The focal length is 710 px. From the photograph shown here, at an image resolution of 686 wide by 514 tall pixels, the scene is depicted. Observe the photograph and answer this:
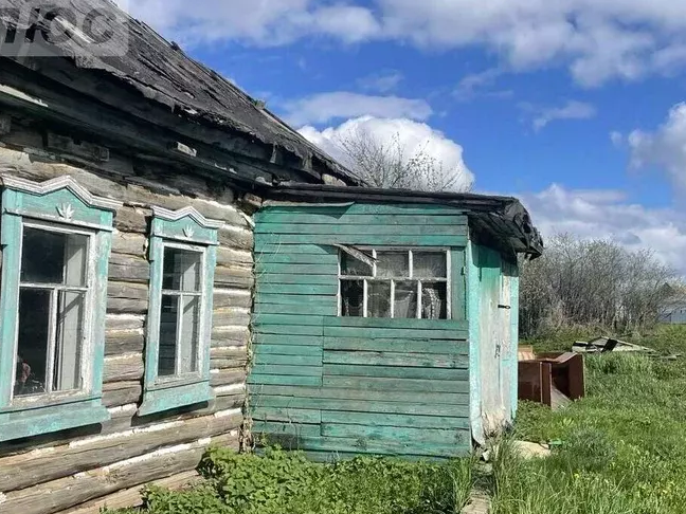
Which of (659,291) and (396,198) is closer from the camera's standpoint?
(396,198)

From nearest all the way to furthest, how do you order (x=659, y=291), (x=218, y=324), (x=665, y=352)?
(x=218, y=324), (x=665, y=352), (x=659, y=291)

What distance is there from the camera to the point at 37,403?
16.3ft

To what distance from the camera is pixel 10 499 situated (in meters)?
4.83

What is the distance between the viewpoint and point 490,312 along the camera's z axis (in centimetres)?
899

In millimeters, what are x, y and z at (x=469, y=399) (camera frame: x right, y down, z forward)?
(1274, 1433, 7000)

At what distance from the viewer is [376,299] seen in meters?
7.49

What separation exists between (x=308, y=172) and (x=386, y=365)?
2.32 m

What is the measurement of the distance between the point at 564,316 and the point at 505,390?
21.3 m

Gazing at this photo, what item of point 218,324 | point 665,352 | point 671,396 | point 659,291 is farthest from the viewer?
point 659,291

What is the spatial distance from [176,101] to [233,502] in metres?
3.23

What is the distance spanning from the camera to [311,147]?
9.16m

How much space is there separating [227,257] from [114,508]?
8.59 feet

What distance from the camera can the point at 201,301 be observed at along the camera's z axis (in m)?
6.85

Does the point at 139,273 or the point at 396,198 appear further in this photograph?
the point at 396,198

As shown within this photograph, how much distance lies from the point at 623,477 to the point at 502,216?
2.98m

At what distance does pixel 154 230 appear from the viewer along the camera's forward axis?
6126 millimetres

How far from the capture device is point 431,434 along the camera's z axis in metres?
7.03

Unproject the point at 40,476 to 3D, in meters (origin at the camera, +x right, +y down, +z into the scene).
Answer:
(-2.10, 1.54, 5.05)

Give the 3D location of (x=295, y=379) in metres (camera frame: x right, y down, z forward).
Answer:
(-0.49, 1.29, 7.48)

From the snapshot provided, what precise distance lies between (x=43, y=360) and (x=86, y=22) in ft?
10.1

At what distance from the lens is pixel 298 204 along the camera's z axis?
7.66 m

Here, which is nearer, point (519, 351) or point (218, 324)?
point (218, 324)
